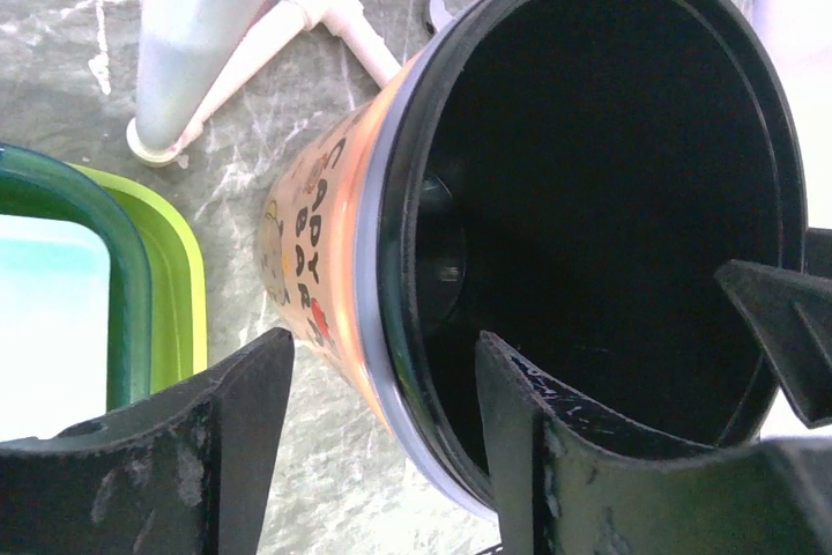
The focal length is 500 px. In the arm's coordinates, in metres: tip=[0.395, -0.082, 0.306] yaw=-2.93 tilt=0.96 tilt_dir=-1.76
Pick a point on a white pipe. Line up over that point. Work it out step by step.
White pipe: at (266, 45)
Spot straight below the gripper: (372, 336)
Error right in the image ≈ 0.026 m, after correcting for the viewing angle (in raw pixels, the point is left of the landing spot)
Error up in the image ≈ 0.189 m
Image right, in the arm's axes = (cos(yaw), sin(yaw)) = (cos(-2.93), sin(-2.93)) = (-0.978, -0.210)
Image up, in the arm's axes = (-sin(yaw), cos(yaw)) = (0.210, -0.978)
Move = error right · image right + error up · image up = 0.026 · (-0.978, -0.210) + 0.189 · (0.210, -0.978) = (0.014, -0.190) m
Goal = tip + move = (0.395, -0.082) + (0.014, -0.190) = (0.409, -0.272) m
Length of the move = √(0.014² + (-0.190)²) = 0.191 m
Lined up before moving (within 0.02 m)? 0.191 ≥ 0.02, so no
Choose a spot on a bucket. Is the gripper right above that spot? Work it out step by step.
Bucket: at (528, 201)
Spot straight below the gripper: (372, 336)
Error right in the image ≈ 0.183 m
Error up in the image ≈ 0.067 m
Image right, in the arm's axes = (cos(yaw), sin(yaw)) = (cos(-2.93), sin(-2.93)) = (-0.978, -0.210)
Image up, in the arm's axes = (-sin(yaw), cos(yaw)) = (0.210, -0.978)
Move = error right · image right + error up · image up = 0.183 · (-0.978, -0.210) + 0.067 · (0.210, -0.978) = (-0.165, -0.104) m
Goal = tip + move = (0.395, -0.082) + (-0.165, -0.104) = (0.230, -0.186) m
Length of the move = √((-0.165)² + (-0.104)²) = 0.195 m
Lined up (within 0.02 m)? 0.195 ≥ 0.02, so no
